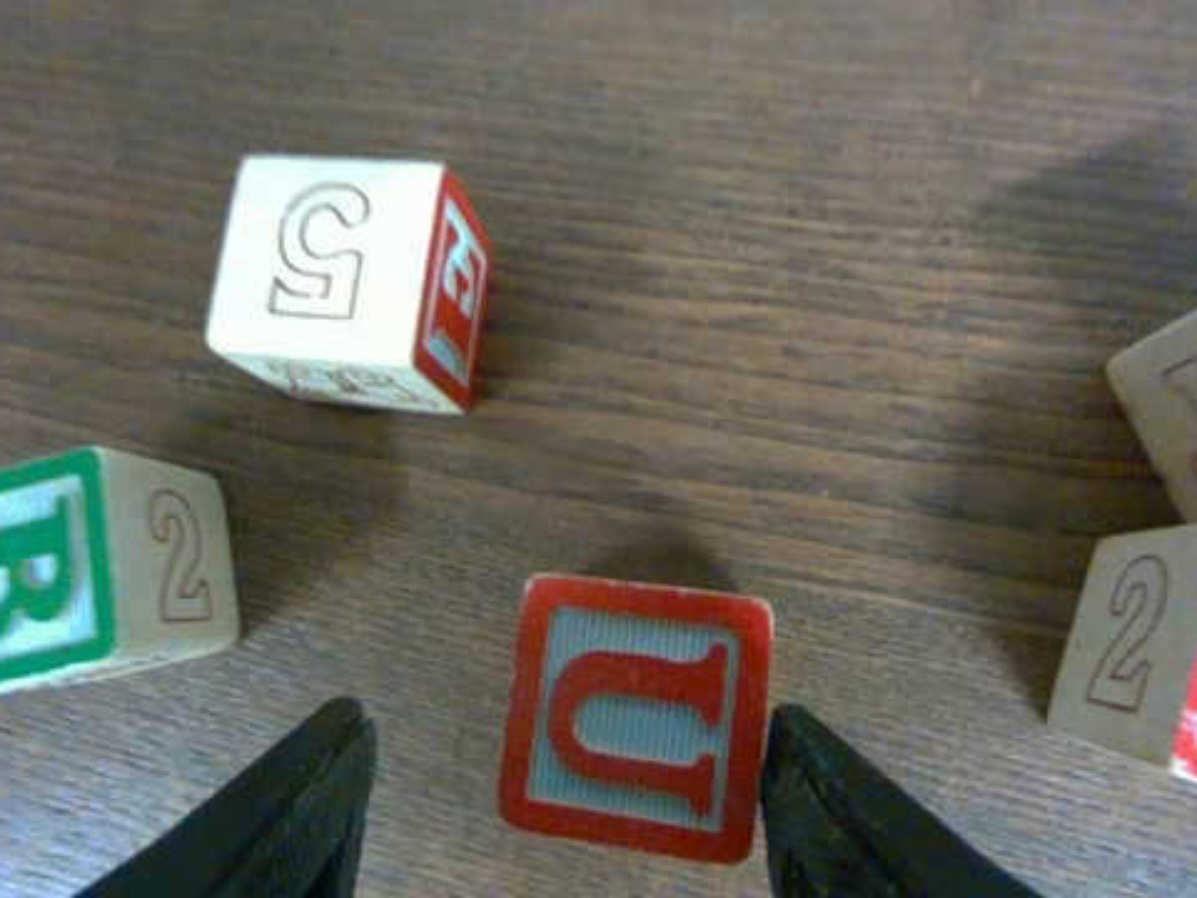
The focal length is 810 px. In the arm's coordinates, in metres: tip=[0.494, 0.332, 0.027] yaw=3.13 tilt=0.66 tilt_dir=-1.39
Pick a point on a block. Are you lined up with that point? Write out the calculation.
Block: pixel (73, 545)
Going straight down, the gripper lands at: (559, 743)
Offset right in the picture ≈ -0.068 m
Offset up in the picture ≈ 0.024 m
Picture right, in the arm's axes = (cos(yaw), sin(yaw)) = (cos(3.13), sin(3.13)) = (-1.000, 0.012)
Picture up, in the arm's axes = (-sin(yaw), cos(yaw)) = (-0.012, -1.000)
Move = offset right × picture right + offset up × picture up = -0.068 × (-1.000, 0.012) + 0.024 × (-0.012, -1.000) = (0.068, -0.025) m
Target = tip + move = (0.494, 0.332) + (0.068, -0.025) = (0.562, 0.307) m
Length of the move = √(0.068² + (-0.025)²) = 0.072 m
Lined up (within 0.02 m)? 0.072 ≥ 0.02, so no
